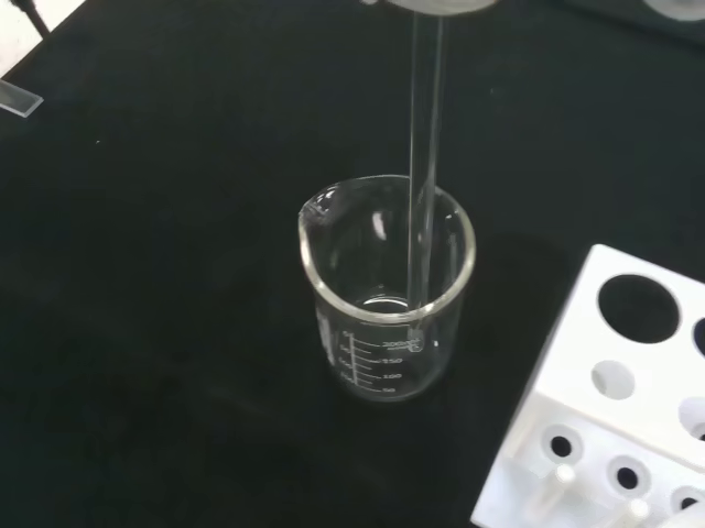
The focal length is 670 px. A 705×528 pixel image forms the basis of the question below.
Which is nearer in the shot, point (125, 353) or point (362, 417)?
point (362, 417)

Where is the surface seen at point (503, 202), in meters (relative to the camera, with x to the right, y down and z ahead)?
(0.087, -0.036, 0.393)

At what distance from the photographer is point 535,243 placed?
14.85 inches

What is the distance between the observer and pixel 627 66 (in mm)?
450

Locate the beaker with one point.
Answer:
(388, 290)

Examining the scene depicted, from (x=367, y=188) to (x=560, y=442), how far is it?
0.150 meters

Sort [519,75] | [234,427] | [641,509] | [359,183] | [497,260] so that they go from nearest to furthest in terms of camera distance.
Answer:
[641,509] → [359,183] → [234,427] → [497,260] → [519,75]

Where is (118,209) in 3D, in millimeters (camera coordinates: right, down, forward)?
(-140, -33, 400)

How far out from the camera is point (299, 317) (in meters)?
0.357

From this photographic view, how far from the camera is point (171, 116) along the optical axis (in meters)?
0.440

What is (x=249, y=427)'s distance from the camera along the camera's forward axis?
326 millimetres

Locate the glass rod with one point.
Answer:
[424, 165]

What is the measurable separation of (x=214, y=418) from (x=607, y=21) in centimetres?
37.6

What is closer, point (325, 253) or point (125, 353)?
point (325, 253)

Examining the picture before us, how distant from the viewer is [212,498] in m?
0.309

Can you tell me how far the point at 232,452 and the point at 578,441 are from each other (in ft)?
0.531

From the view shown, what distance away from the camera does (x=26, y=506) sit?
1.018 feet

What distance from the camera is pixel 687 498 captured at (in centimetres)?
30.1

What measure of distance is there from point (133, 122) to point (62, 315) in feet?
0.463
